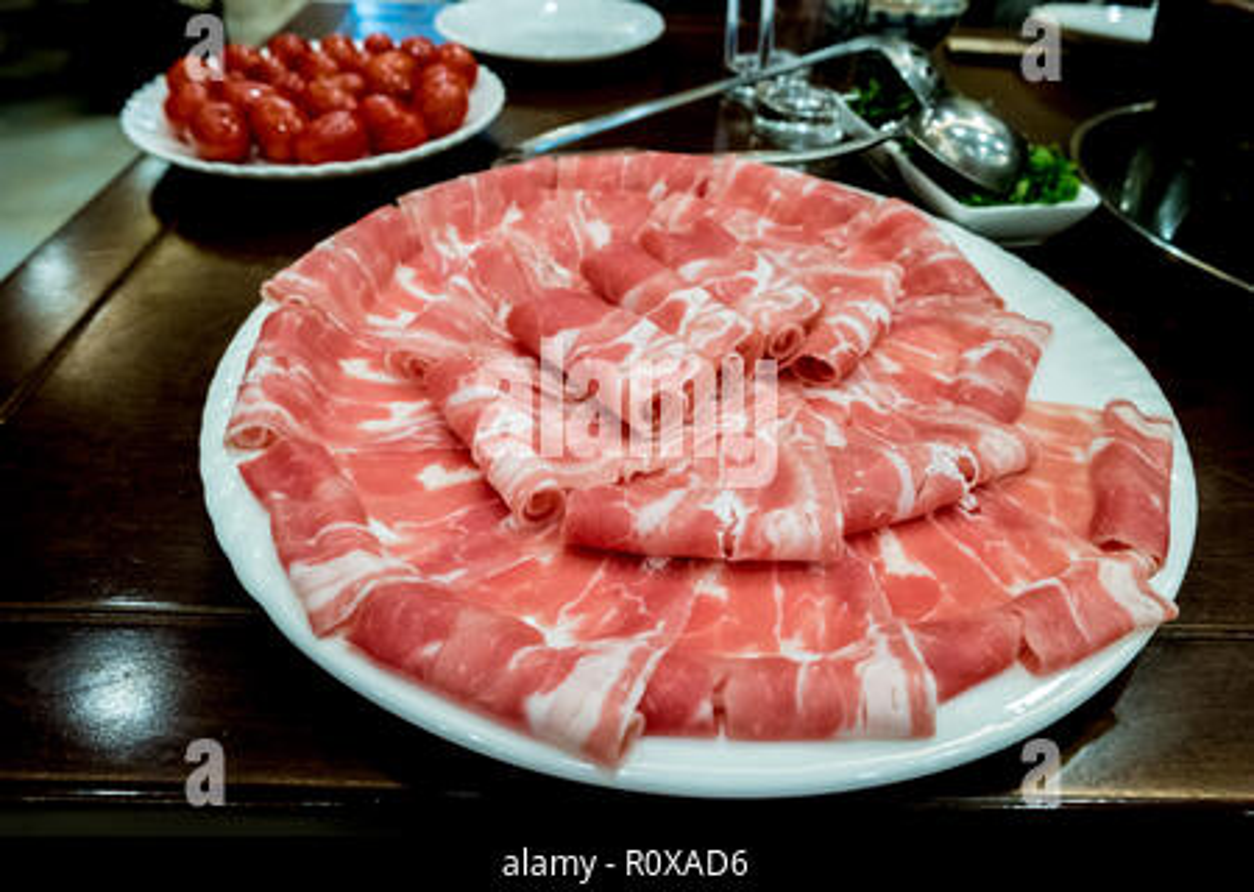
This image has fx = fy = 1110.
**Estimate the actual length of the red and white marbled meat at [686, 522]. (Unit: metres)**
close to 0.329 metres

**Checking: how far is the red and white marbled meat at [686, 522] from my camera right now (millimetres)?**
About 366 millimetres.

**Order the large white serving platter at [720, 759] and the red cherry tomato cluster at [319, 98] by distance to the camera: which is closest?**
The large white serving platter, it seems.

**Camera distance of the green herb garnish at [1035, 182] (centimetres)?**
Roughly 56.3 centimetres from the viewpoint.

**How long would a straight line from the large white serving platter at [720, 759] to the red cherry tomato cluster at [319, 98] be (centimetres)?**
Somewhere around 44.4 centimetres.

